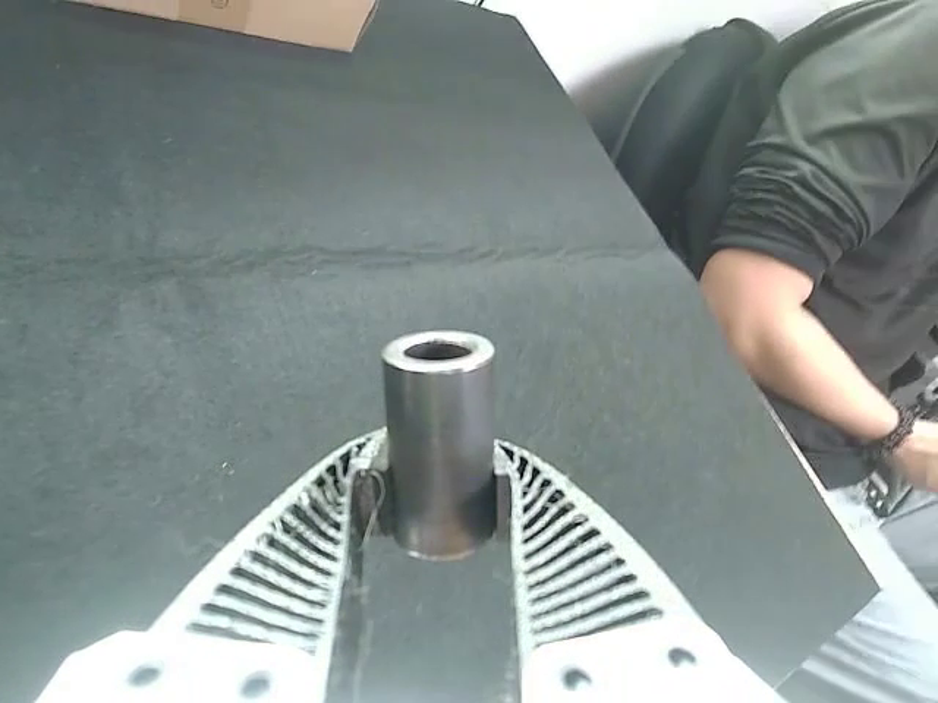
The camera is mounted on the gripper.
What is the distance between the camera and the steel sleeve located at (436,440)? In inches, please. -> 4.6
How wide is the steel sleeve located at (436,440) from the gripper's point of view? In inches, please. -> 0.8
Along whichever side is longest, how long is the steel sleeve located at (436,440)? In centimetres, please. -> 4.3
